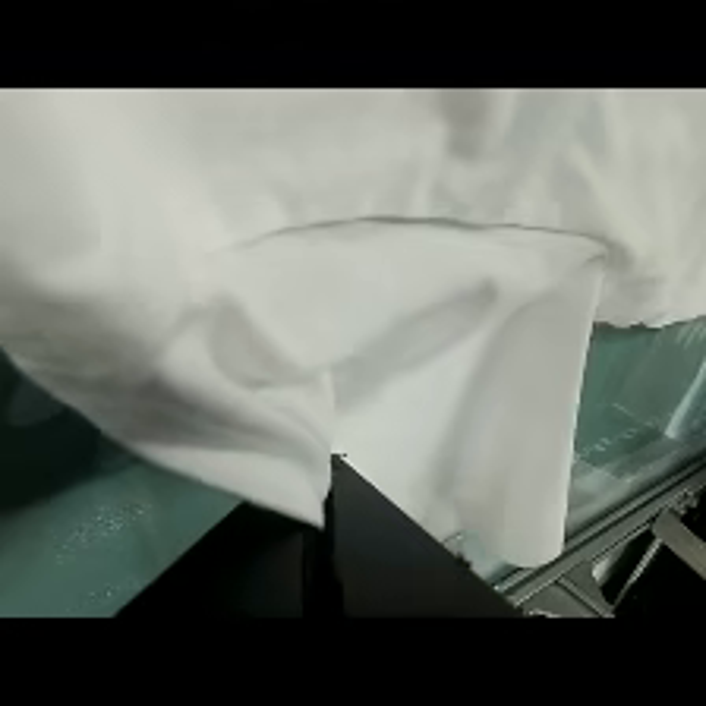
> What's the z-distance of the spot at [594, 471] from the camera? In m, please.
approx. 0.383 metres
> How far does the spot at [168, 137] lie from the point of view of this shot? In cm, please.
approx. 12.1 centimetres
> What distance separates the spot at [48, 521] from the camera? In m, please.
approx. 0.144 metres
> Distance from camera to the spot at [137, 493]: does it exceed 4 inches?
yep
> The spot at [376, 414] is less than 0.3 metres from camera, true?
yep
